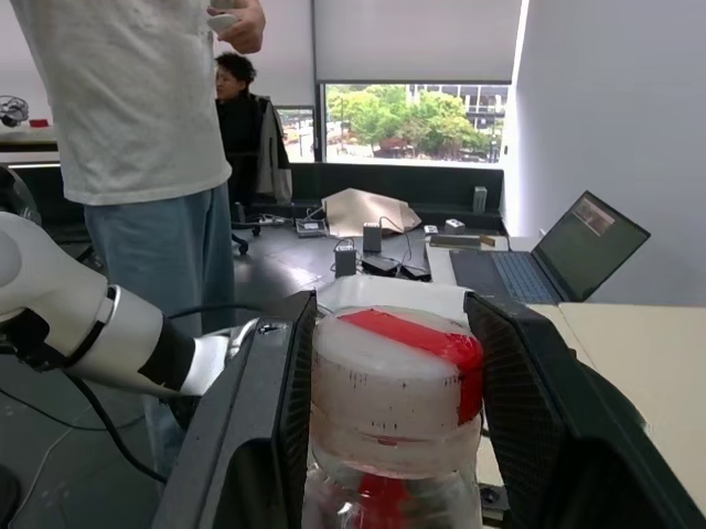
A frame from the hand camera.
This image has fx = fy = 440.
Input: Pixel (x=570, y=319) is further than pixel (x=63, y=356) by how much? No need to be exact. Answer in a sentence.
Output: I'd say 382 mm.
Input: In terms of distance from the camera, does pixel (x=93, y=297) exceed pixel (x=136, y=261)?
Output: No.
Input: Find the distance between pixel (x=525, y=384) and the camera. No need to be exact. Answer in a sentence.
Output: I'd say 71 mm.
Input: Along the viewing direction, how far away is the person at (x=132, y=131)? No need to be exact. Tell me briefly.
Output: About 769 mm.
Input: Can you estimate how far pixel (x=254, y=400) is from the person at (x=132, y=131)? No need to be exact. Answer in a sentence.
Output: It's about 835 mm.
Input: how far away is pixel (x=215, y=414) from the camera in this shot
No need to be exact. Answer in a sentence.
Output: Pixel (x=215, y=414) sits about 63 mm away.
